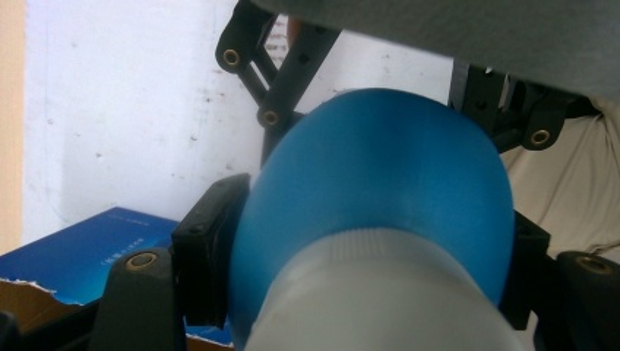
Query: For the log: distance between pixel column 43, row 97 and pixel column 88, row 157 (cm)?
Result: 8.0 centimetres.
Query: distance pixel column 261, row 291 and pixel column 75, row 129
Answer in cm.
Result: 39.3 centimetres.
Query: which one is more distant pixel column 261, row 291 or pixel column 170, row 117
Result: Pixel column 170, row 117.
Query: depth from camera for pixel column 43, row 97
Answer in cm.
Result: 35.3 centimetres.
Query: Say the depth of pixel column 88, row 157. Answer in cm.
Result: 36.4 centimetres.
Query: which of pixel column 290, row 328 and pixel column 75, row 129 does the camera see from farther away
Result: Pixel column 75, row 129.
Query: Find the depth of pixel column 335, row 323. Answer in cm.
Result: 4.4 centimetres.
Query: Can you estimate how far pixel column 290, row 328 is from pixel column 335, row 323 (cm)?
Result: 0.7 centimetres.
